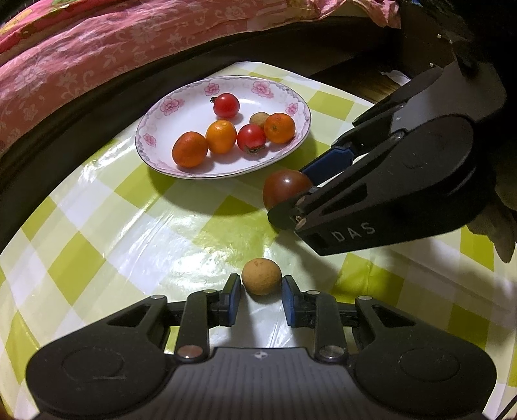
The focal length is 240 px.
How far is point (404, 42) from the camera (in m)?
0.851
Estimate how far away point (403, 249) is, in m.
0.175
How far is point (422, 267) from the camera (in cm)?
16.5
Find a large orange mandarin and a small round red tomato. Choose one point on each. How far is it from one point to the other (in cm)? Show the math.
Large orange mandarin: at (279, 126), depth ≈ 20.2 cm
Small round red tomato: at (226, 105), depth ≈ 23.8 cm
Difference in the image plane ≈ 6.7 cm
Depth difference = 23.8 − 20.2 = 3.6 cm
Total distance = √(difference in the image plane² + depth difference²) = √(6.7² + 3.6²) = 7.6 cm
